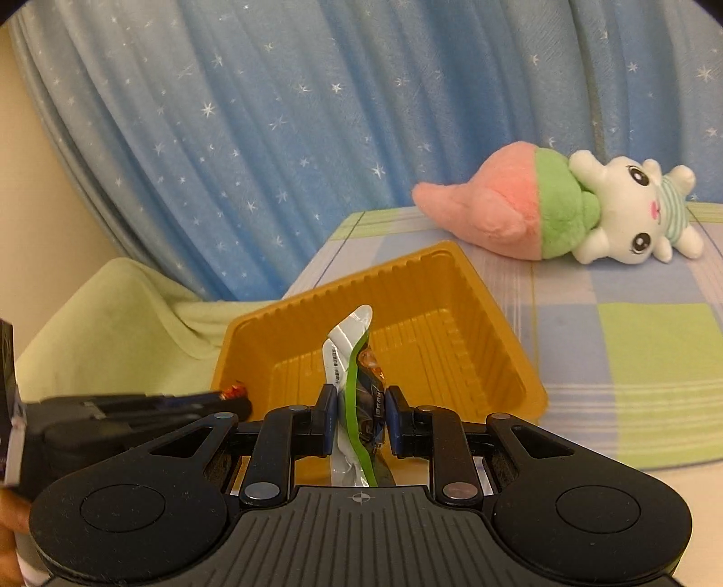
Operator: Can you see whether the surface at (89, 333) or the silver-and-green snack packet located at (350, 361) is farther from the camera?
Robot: the surface at (89, 333)
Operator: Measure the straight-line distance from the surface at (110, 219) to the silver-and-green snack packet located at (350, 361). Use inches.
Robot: about 51 in
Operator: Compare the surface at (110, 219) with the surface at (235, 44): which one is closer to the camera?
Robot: the surface at (235, 44)
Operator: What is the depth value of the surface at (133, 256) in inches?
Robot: about 42 in
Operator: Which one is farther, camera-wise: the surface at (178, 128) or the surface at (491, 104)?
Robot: the surface at (178, 128)
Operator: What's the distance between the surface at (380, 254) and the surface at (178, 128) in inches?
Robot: about 28 in
